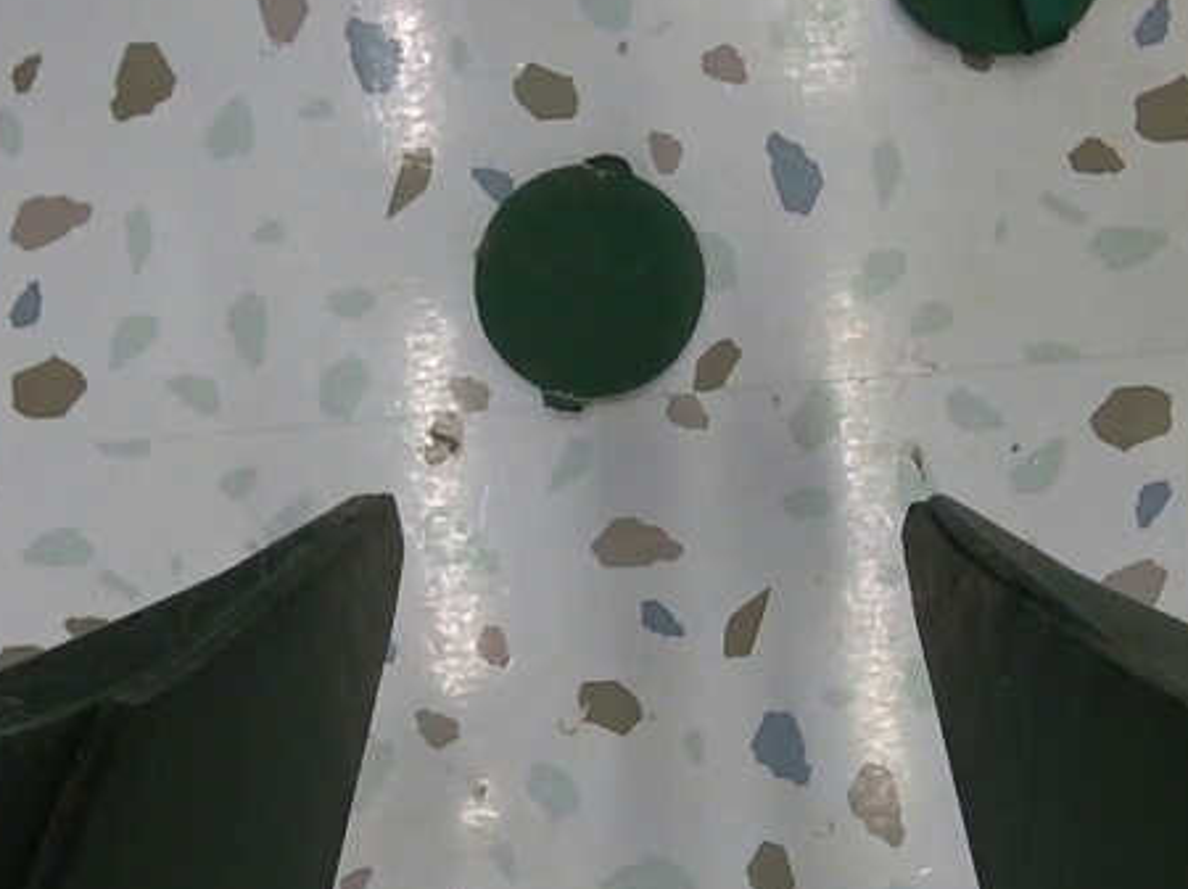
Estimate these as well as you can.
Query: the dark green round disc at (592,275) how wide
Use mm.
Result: 53 mm
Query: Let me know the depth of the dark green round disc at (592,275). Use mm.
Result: 239 mm
